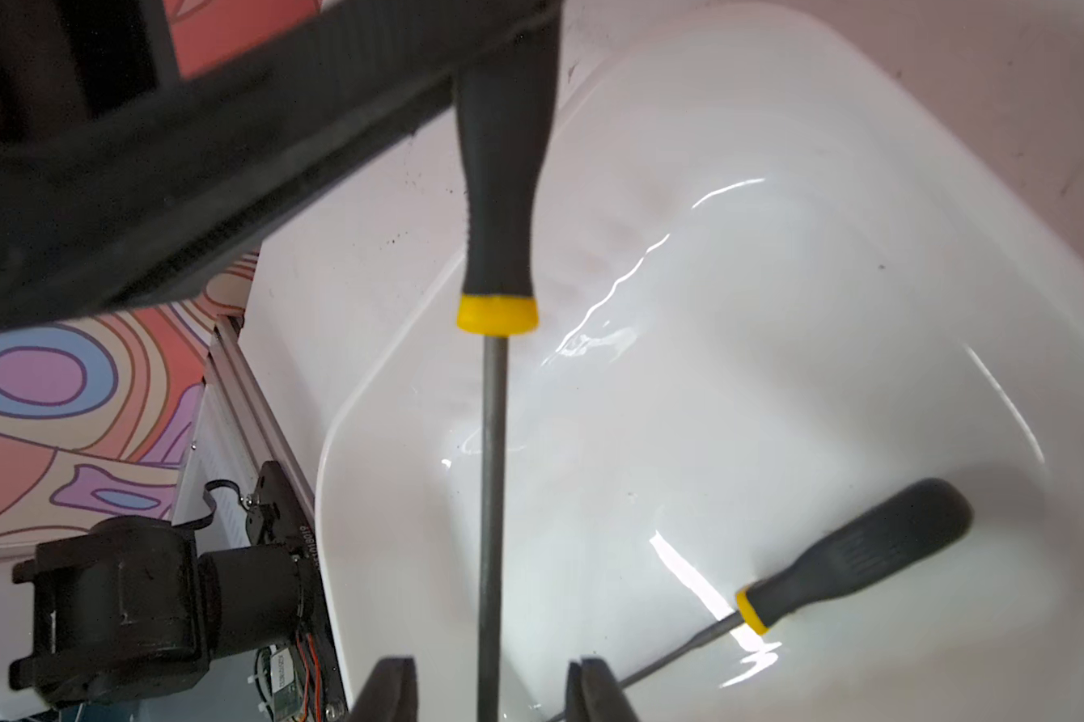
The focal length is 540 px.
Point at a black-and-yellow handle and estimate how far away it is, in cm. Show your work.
Location: (923, 518)
Opposite edges: (747, 623), (963, 495)
Apparent size = √((963 − 747)² + (623 − 495)²) = 251 px
Real size ≈ 6.6 cm
Distance from the camera = focal length × real size / apparent size = 540 × 6.6 / 251 = 14.2 cm
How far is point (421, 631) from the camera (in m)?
0.244
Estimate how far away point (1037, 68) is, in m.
0.133
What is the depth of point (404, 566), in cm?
25.5
